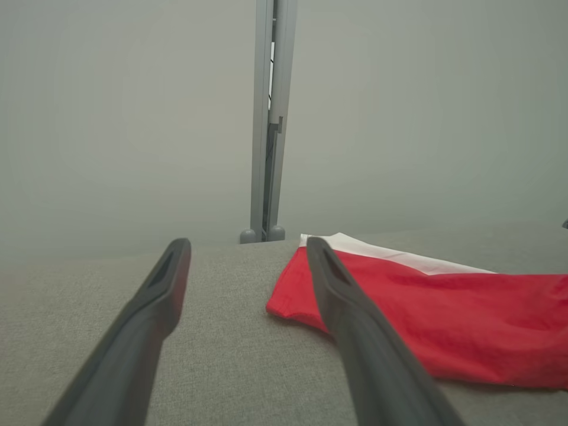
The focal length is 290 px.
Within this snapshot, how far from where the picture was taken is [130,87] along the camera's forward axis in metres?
0.519

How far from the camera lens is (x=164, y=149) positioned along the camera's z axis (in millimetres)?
582

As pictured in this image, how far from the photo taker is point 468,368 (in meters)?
0.217

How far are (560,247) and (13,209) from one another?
1.005 meters

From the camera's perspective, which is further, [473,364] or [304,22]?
[304,22]

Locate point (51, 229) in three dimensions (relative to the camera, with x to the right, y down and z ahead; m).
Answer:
(-0.513, 0.035, 0.581)

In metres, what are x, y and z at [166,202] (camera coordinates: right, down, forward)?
(-0.264, -0.024, 0.629)

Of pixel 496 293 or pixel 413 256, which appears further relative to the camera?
pixel 413 256

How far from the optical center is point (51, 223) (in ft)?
1.893

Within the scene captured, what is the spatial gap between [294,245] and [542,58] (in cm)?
77.7

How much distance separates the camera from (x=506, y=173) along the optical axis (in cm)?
84.6

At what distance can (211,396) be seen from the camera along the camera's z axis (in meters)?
0.198

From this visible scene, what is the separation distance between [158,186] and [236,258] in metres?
0.331

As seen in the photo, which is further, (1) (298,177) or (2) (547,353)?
(1) (298,177)

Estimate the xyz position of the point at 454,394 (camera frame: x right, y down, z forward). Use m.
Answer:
(0.126, 0.135, 0.218)

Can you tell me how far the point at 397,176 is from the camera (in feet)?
2.507

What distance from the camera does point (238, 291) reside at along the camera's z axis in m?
0.309

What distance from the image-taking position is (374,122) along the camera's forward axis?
68.8 centimetres

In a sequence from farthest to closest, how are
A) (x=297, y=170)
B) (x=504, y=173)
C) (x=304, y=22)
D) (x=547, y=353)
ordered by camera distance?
(x=504, y=173), (x=297, y=170), (x=304, y=22), (x=547, y=353)

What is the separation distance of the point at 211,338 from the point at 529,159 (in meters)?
0.978

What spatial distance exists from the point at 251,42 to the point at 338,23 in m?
0.176

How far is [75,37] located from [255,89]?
12.93 inches

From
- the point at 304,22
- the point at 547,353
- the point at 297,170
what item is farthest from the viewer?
the point at 297,170
